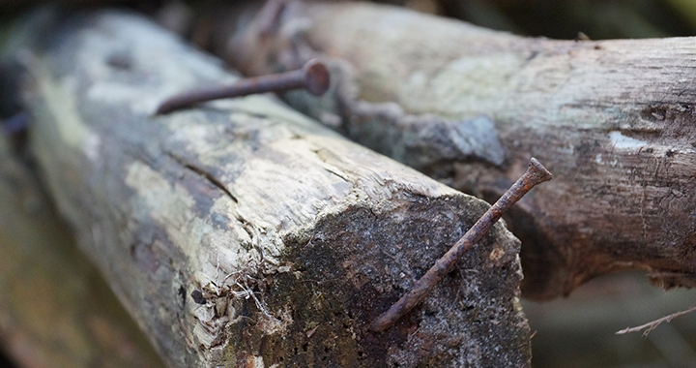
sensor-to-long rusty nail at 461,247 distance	22 cm
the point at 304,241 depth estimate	21 cm
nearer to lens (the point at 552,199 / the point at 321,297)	The point at 321,297
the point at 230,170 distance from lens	24 cm
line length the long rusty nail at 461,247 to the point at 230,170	8 cm
